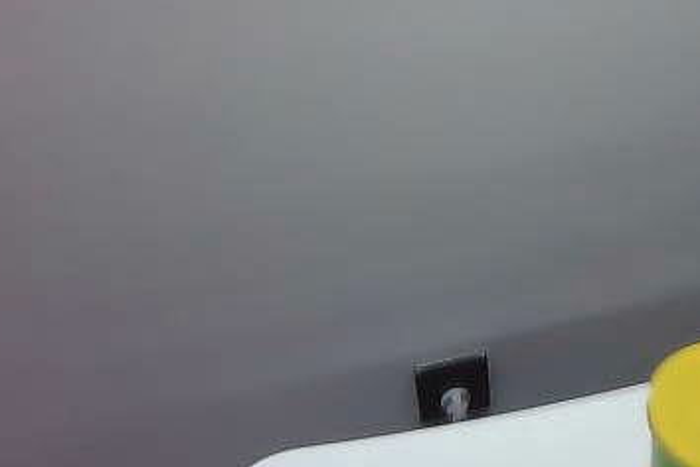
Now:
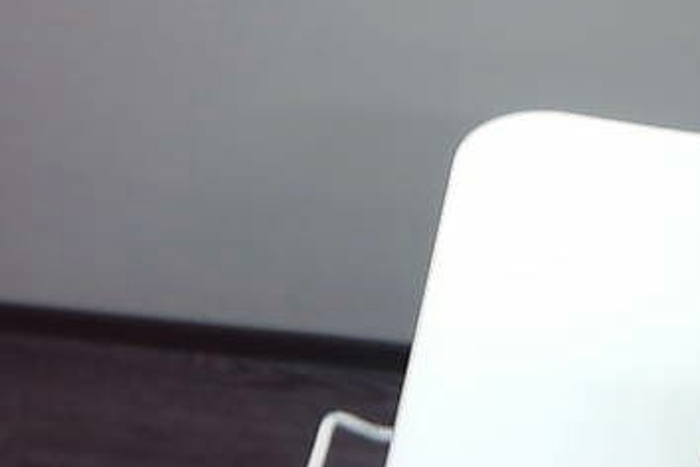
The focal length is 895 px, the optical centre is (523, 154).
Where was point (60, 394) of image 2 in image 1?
out of view
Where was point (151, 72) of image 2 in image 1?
out of view
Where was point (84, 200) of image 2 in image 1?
out of view
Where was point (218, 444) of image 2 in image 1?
out of view
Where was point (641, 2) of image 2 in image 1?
[342, 265]
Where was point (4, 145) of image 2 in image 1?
out of view
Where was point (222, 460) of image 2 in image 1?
out of view
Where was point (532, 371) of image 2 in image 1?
out of view
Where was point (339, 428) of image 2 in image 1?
out of view
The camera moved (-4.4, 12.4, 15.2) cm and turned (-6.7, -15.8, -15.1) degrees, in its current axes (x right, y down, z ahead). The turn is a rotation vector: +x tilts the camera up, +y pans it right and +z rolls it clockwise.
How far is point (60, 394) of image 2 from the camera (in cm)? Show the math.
Same point in image 1: out of view, so can't triangulate
Estimated depth ≈ 116.0 cm
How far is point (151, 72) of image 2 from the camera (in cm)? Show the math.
Same point in image 1: out of view, so can't triangulate
Estimated depth ≈ 89.6 cm
